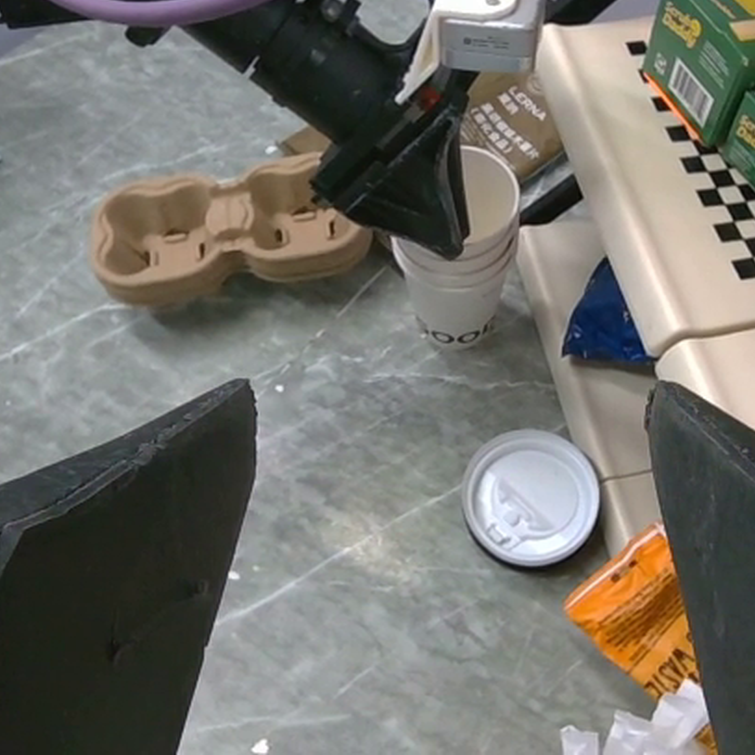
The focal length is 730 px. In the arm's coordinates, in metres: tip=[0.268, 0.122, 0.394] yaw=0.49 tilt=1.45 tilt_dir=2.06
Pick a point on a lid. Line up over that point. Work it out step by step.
Lid: pixel (529, 490)
Where the gripper would land: (469, 659)
Gap right in the picture ~ 0.040 m
Gap up in the picture ~ 0.103 m
Picture right, in the arm's axes = (cos(yaw), sin(yaw)) = (cos(0.49), sin(0.49)) = (0.882, 0.471)
Picture up, in the arm's axes = (-sin(yaw), cos(yaw)) = (-0.471, 0.882)
Move = gap right * picture right + gap up * picture up = 0.040 * (0.882, 0.471) + 0.103 * (-0.471, 0.882) = (-0.013, 0.110) m
Goal = tip + move = (0.268, 0.122) + (-0.013, 0.110) = (0.255, 0.232) m
Length of the move = sqrt((-0.013)**2 + 0.110**2) = 0.111 m
Lined up already (within 0.02 m)? 0.111 >= 0.02, so no
